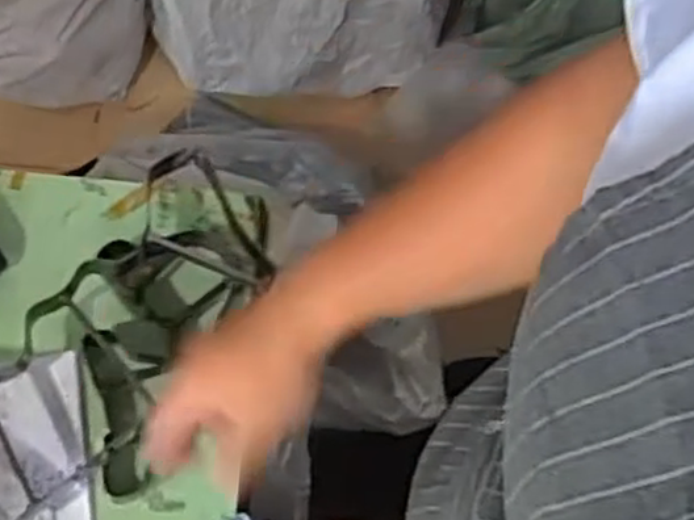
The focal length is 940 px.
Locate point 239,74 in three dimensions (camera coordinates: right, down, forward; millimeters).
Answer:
(-190, -330, 1632)

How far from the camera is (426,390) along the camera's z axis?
1.30 metres

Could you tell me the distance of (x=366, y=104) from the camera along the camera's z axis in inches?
67.11

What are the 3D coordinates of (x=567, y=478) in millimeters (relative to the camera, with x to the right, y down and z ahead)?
(57, 57, 277)

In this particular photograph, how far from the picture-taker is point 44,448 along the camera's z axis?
713mm

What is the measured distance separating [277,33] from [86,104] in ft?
1.32

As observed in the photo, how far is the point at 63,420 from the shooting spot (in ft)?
2.38

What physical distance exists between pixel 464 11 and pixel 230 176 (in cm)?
57.4

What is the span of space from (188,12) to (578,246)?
1382 mm

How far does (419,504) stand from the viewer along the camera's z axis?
60.7cm

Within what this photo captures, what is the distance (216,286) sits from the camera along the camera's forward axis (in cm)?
75.7

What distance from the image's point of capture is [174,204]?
31.35 inches

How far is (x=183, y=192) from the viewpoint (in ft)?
2.62

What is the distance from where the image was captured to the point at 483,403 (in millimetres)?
622

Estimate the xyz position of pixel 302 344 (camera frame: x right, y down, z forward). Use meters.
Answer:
(-0.027, 0.046, 0.540)

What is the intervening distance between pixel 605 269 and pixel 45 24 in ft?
4.43
